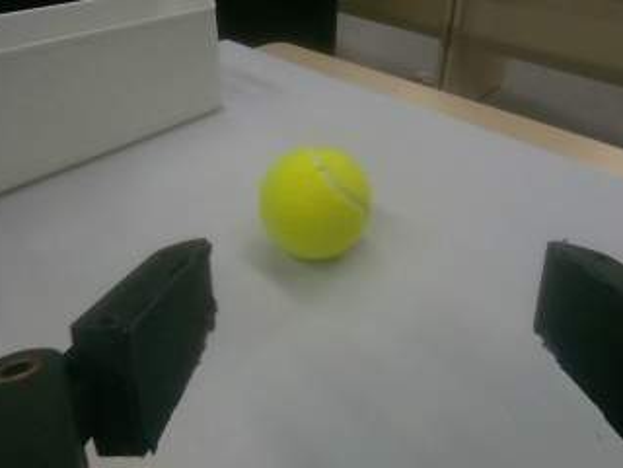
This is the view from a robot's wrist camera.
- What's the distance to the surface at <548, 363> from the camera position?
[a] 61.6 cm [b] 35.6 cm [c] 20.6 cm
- [c] 20.6 cm
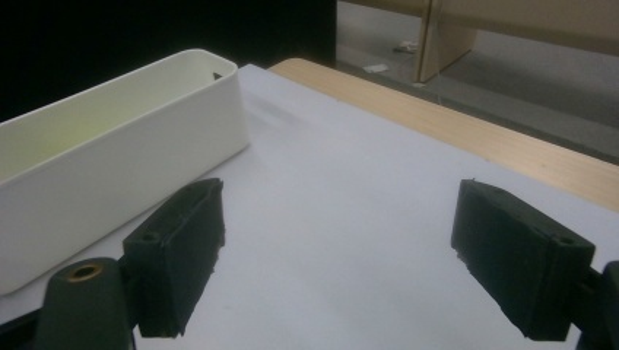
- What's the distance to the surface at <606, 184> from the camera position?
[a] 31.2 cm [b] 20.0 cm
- [a] 31.2 cm
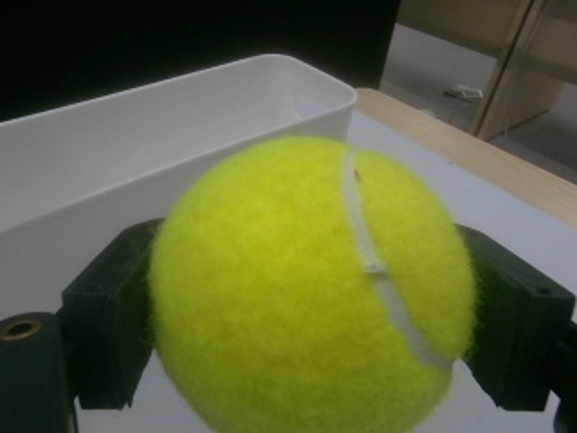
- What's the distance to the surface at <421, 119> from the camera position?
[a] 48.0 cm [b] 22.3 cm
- [a] 48.0 cm
